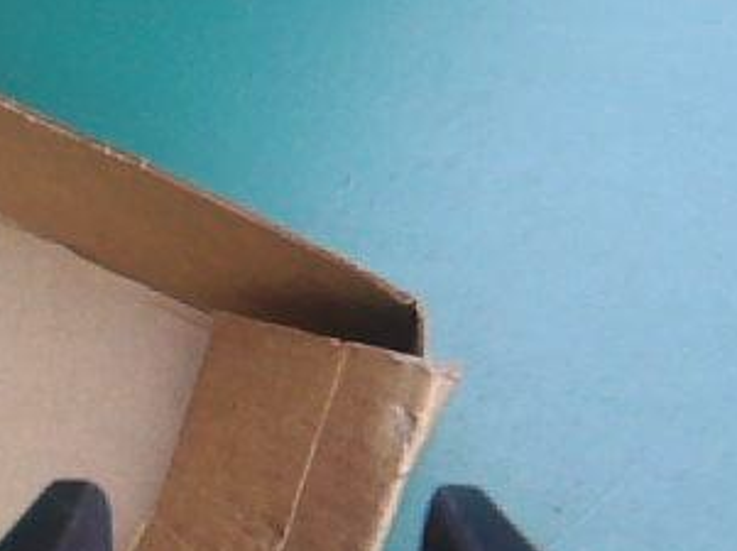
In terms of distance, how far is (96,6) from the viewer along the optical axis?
0.36 meters

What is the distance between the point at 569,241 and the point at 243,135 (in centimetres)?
9.8

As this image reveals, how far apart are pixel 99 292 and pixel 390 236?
0.09 metres

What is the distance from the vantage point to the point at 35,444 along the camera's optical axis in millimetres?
332

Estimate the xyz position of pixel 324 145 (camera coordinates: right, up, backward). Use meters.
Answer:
(-0.013, 0.038, -0.352)

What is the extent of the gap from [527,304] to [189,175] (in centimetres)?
10.4

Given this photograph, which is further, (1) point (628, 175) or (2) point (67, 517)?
(1) point (628, 175)

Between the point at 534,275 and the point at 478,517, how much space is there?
0.779ft

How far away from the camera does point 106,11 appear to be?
1.179 ft

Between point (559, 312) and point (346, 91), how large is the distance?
8.8 cm

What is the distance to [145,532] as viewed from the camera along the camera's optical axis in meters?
0.32

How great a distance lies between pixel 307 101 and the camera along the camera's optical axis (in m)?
0.35

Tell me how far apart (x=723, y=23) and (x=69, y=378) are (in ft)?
0.70

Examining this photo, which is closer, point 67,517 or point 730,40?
point 67,517

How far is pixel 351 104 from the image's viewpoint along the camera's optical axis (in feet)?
1.16

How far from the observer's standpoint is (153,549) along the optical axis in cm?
31.0

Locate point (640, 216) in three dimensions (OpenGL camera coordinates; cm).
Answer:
(7.6, 1.7, -34.9)

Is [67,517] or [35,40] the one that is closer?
[67,517]

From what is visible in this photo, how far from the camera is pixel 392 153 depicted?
352mm

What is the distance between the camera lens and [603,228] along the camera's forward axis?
0.35 meters

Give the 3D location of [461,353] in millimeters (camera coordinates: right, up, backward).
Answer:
(26, -22, -341)
